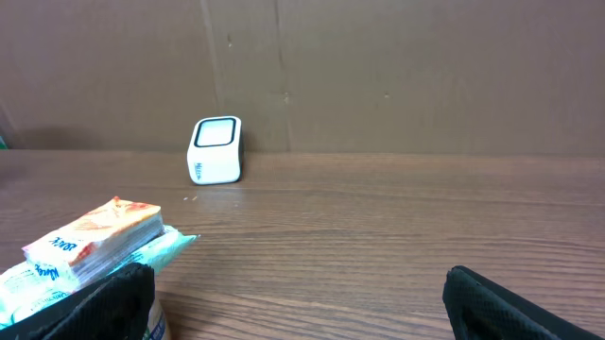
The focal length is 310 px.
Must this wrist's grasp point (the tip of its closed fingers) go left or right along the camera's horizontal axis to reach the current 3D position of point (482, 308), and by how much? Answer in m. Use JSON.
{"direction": "right", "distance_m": 0.045}

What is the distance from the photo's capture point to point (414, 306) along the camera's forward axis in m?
0.294

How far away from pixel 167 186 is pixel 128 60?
308 millimetres

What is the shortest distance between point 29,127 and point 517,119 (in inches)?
44.40

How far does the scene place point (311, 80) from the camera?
587 mm

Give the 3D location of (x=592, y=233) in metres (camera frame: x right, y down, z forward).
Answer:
(0.353, 0.079, 0.367)

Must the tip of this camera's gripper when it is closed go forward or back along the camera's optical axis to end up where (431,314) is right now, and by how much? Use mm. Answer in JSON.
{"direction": "forward", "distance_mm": 189}

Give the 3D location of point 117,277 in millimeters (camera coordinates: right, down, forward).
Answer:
(-48, 29, 80)

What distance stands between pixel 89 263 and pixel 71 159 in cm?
67.9

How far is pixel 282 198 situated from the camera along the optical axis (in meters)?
0.491

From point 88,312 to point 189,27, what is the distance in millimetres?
629

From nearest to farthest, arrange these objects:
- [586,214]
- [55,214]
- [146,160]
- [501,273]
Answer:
[501,273] < [586,214] < [55,214] < [146,160]

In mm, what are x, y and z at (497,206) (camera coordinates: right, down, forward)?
(280, 53, 431)

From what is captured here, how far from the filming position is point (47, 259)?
0.590ft

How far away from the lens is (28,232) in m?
0.451

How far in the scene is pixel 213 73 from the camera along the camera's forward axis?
0.622 m

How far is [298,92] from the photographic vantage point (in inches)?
23.73

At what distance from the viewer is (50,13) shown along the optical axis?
645 millimetres

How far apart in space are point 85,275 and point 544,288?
1.292 ft

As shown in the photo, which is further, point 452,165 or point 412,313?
point 452,165

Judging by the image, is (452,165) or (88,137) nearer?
(452,165)

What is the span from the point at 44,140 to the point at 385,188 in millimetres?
878

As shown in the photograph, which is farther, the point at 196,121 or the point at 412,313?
the point at 196,121

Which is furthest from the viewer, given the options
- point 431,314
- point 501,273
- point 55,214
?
point 55,214

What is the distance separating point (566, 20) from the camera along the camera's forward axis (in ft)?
1.527

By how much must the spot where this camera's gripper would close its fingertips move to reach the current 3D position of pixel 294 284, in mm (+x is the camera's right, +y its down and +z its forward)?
(-5, 90, 233)

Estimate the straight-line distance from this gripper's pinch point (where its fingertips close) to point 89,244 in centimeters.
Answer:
16.1
